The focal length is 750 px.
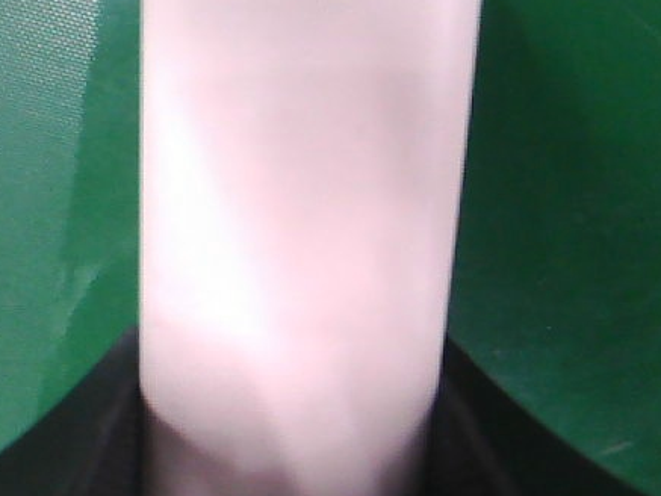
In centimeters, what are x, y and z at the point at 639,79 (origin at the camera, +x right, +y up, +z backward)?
(7.5, 4.1, -18.7)

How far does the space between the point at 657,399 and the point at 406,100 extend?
6.75 inches

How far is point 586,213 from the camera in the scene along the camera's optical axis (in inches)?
7.96

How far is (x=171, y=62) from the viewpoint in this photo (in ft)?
0.287

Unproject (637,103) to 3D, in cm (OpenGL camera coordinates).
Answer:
(7.6, 3.6, -19.0)

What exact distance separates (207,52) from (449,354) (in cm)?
5.8

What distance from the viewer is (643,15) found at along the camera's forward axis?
18.1cm

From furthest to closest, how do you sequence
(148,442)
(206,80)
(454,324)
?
(454,324)
(148,442)
(206,80)

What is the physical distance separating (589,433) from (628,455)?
0.014 meters

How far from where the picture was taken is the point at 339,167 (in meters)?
0.087

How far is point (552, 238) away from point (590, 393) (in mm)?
51

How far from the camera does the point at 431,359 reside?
10.4 cm

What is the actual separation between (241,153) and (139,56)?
11.2cm

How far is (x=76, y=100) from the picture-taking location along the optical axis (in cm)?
18.8

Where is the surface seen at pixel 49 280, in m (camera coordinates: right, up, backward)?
(-0.080, -0.009, -0.210)

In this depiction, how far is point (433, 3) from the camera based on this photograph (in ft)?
0.284

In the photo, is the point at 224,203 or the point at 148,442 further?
the point at 148,442

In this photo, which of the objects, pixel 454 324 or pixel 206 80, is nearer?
pixel 206 80

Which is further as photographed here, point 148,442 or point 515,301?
point 515,301

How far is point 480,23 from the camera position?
0.181 meters

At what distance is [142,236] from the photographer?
4.02 inches

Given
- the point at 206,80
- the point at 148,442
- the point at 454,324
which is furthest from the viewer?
the point at 454,324

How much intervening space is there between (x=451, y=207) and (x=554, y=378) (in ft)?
0.457
